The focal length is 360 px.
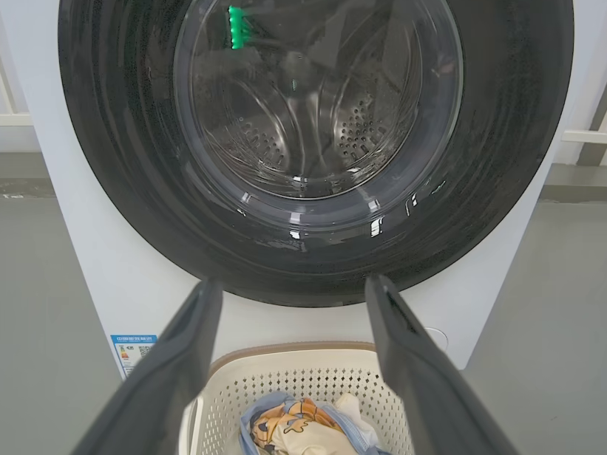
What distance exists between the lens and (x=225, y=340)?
20.80 inches

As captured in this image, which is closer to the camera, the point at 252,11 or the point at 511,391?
the point at 252,11

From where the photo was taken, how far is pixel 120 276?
455 millimetres

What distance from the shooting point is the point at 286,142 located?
43.2cm

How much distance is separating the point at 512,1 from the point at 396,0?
0.326 ft

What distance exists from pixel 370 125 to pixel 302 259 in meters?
0.177

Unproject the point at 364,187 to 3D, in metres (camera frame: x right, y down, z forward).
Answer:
(0.076, -0.048, 0.453)

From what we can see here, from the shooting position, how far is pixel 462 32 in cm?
32.5

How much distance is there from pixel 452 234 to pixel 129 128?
359 millimetres

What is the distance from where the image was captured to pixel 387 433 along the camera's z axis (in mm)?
503

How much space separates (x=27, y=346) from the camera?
0.635 m

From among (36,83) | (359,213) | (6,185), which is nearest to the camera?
(36,83)

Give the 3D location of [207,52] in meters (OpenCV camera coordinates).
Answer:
(-0.094, -0.173, 0.356)

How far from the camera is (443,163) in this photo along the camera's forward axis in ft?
1.304

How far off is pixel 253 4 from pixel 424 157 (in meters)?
0.242

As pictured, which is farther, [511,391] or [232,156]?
[511,391]

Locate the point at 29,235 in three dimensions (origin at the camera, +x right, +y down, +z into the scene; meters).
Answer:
(-0.708, 0.023, 0.930)

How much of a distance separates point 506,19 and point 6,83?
4.093ft

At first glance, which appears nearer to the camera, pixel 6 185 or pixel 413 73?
pixel 413 73

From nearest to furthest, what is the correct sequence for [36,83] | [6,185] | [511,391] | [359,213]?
[36,83] < [359,213] < [511,391] < [6,185]

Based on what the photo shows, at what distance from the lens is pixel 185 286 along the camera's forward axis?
46.9 centimetres

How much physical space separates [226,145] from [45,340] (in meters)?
0.535

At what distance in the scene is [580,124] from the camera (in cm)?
129.3
